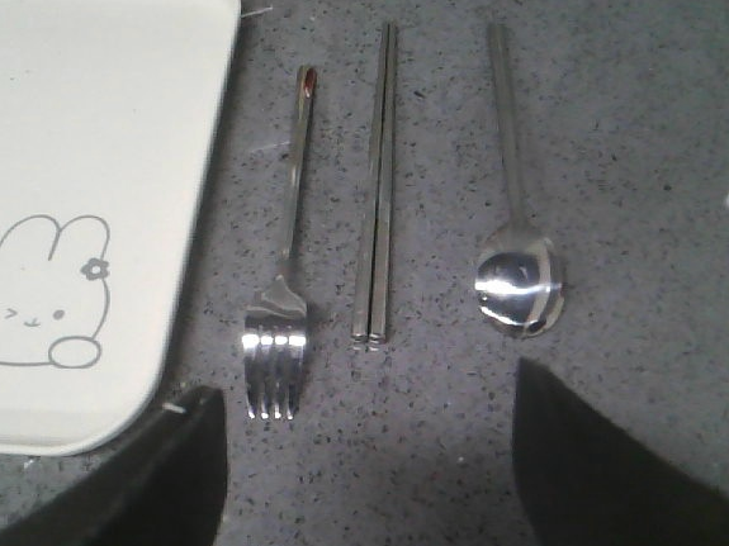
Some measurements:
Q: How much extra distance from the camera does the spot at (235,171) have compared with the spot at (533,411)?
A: 7.4 inches
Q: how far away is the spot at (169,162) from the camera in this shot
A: 11.6 inches
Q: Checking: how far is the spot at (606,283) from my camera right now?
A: 10.4 inches
